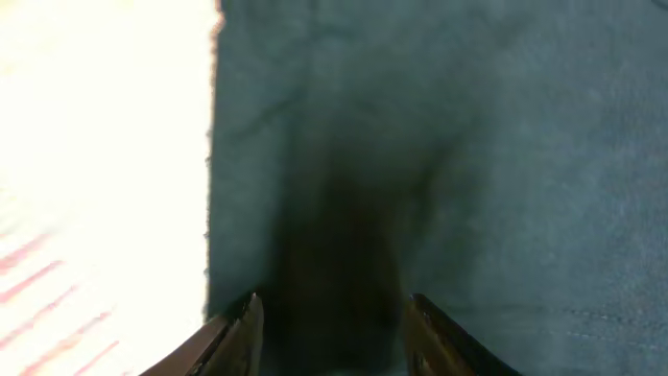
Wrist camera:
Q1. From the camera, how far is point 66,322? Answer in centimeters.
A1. 10.3 centimeters

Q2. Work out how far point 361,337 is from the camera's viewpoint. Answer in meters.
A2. 0.105 meters

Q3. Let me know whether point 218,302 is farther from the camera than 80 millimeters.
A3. yes

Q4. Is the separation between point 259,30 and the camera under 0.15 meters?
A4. yes

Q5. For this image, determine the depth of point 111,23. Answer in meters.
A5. 0.108 meters

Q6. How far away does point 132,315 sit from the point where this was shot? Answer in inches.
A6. 4.1 inches

